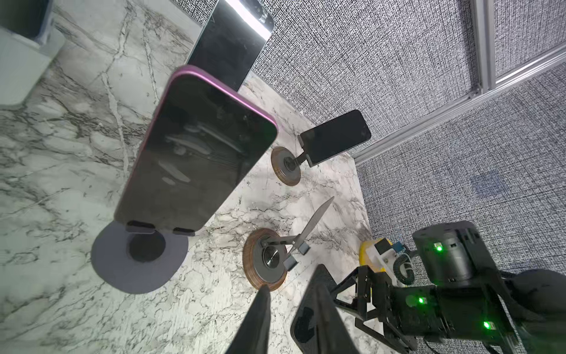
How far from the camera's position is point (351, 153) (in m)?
0.863

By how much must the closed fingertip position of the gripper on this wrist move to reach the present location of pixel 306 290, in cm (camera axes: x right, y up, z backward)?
(3.1, -13.9, -26.8)

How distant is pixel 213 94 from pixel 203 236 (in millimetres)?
206

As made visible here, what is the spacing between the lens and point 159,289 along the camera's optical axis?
0.210m

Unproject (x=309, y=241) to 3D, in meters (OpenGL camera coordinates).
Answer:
(0.044, -0.122, -0.425)

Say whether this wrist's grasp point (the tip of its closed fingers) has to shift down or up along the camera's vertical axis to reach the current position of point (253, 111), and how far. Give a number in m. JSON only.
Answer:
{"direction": "up", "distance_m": 0.090}

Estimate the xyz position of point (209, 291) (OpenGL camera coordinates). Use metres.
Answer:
(-0.100, -0.129, -0.245)

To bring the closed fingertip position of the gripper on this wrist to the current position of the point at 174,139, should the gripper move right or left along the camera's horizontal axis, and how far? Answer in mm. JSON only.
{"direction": "left", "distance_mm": 71}

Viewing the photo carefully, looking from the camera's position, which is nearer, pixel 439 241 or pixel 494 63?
pixel 439 241

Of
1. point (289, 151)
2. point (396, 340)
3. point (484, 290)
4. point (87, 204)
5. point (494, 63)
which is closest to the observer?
point (87, 204)

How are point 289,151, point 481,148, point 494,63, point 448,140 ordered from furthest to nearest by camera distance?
point 448,140 → point 481,148 → point 494,63 → point 289,151

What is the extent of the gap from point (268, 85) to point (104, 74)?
0.354m

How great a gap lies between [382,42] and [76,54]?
611mm

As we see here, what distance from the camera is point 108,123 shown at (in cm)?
23.0

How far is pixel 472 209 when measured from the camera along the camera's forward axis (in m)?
0.583

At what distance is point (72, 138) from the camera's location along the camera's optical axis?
20.3cm

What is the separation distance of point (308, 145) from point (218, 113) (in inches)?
11.76

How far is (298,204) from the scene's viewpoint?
44.1 centimetres

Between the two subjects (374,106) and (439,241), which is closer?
(439,241)

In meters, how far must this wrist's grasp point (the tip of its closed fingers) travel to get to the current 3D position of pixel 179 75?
0.113

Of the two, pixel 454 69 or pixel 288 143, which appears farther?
pixel 454 69

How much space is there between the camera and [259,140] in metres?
0.140

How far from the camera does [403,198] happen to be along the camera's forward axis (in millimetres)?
718

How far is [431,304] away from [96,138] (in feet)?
1.426

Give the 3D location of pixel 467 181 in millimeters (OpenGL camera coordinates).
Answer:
(552, -2, -611)

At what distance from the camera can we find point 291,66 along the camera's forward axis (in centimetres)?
55.4

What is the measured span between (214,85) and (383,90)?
0.677 metres
